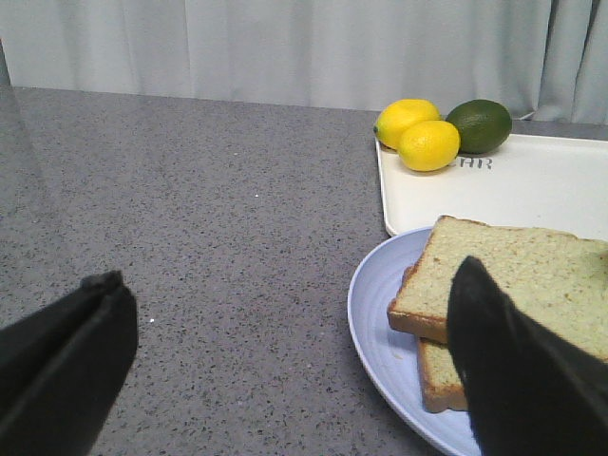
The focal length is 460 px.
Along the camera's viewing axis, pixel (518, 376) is 8.0 cm out.
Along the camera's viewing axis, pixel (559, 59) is 66.4 cm out.
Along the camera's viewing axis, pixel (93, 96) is 73.0 cm out.
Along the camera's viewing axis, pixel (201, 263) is 40.1 cm out.
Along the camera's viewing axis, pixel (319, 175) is 54.4 cm out.
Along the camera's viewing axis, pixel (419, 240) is 39.6 cm out.
